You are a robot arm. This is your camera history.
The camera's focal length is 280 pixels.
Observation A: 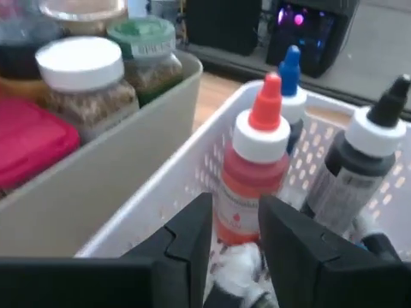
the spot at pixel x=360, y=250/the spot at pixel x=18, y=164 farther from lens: the spot at pixel x=18, y=164
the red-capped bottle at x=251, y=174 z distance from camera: 5.5 in
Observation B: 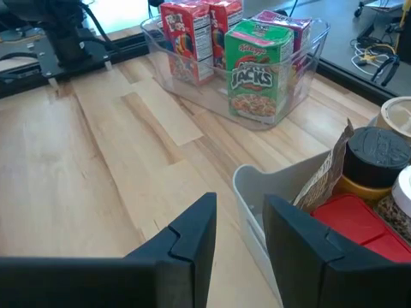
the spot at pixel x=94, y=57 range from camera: 21.9 in
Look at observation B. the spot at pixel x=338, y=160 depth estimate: 7.2 in
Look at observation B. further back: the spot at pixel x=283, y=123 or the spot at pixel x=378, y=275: the spot at pixel x=283, y=123
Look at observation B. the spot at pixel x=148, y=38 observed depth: 17.9 in
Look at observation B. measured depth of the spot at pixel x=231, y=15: 16.6 in
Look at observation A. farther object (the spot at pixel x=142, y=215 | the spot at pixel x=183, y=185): the spot at pixel x=183, y=185
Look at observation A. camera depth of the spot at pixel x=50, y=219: 5.6 in
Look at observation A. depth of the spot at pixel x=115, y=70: 6.1 in
